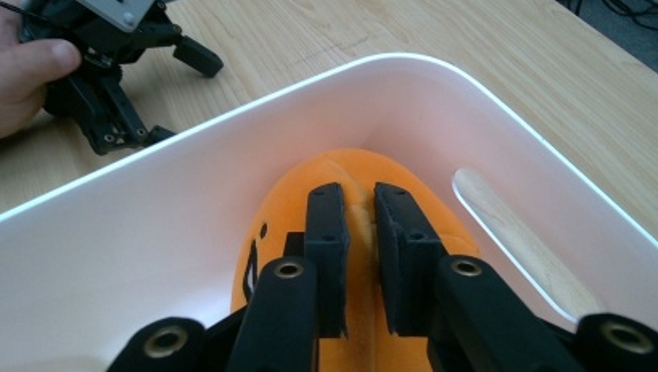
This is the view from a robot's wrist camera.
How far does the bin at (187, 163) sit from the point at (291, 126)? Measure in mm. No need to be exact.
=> The actual distance between the point at (291, 126) and the bin at (187, 163) is close to 43 millimeters.
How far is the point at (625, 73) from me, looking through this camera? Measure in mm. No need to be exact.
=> Measured from the camera, the point at (625, 73) is 341 millimeters away.
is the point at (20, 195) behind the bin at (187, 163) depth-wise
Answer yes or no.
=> Yes
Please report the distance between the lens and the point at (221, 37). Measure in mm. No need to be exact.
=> The point at (221, 37) appears at a camera distance of 361 millimeters.
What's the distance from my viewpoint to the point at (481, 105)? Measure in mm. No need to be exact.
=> The distance from the camera to the point at (481, 105) is 133 millimeters.
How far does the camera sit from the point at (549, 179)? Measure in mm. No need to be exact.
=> The z-distance from the camera to the point at (549, 179) is 123 millimeters.
